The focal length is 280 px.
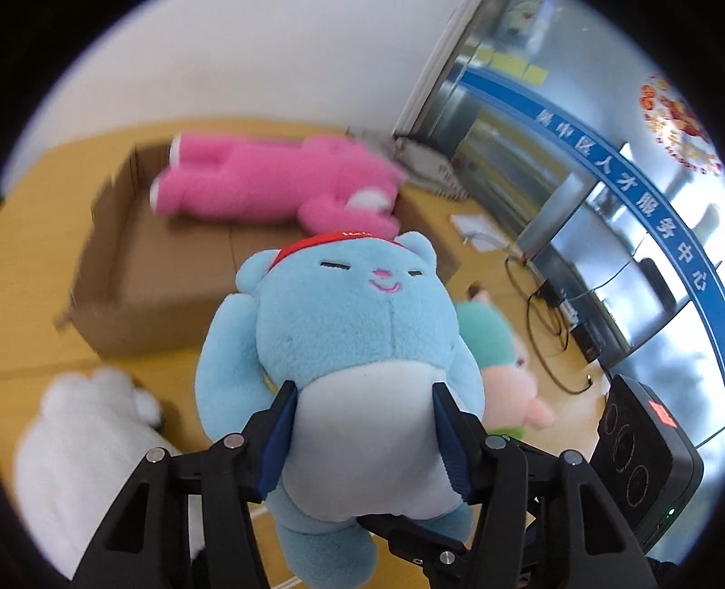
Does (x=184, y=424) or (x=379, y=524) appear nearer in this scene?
(x=379, y=524)

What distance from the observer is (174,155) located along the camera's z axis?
0.894ft

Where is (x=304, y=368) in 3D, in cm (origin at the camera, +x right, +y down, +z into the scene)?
(-2.3, 2.1, 10.3)

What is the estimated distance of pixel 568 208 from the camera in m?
0.581

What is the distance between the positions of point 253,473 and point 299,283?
7.7 centimetres

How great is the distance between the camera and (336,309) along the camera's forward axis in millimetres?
108

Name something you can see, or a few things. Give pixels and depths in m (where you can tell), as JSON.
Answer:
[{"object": "blue plush bear", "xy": [345, 326], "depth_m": 0.106}, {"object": "green-haired doll", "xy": [499, 363], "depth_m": 0.257}, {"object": "cardboard box", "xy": [150, 272], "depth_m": 0.253}, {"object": "white plush", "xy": [86, 435]}, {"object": "yellow table", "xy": [36, 254]}, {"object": "pink plush", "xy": [272, 186], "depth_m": 0.319}]

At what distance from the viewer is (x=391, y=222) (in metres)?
0.375

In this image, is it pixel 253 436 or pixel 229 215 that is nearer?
pixel 253 436

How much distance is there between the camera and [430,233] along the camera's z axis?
383 mm

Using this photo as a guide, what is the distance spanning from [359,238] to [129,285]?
28.2cm

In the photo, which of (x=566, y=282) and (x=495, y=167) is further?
(x=495, y=167)

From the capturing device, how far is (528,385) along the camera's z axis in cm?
24.7

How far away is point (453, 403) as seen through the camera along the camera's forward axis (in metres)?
0.094

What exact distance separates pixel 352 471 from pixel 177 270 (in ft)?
0.982

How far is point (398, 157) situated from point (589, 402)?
0.755 metres

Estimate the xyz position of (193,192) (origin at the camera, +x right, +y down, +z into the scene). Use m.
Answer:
(-0.209, -0.149, 0.272)

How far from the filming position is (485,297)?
1.048ft
